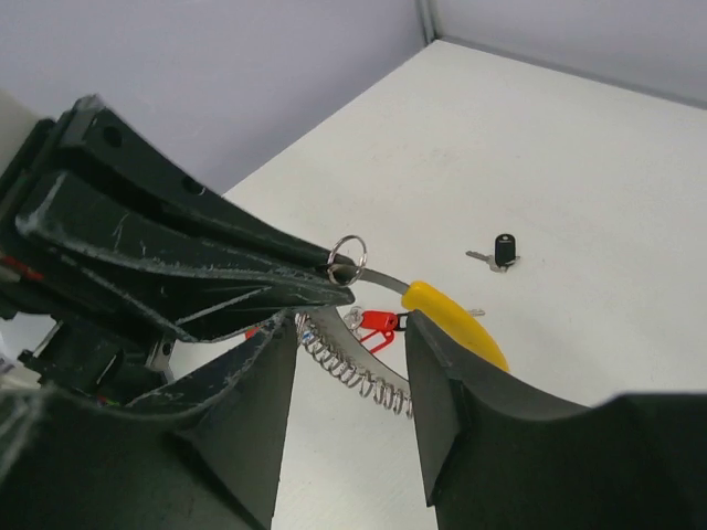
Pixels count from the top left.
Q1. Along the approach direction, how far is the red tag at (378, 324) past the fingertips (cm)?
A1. about 17.5 centimeters

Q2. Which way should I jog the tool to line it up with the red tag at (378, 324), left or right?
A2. right

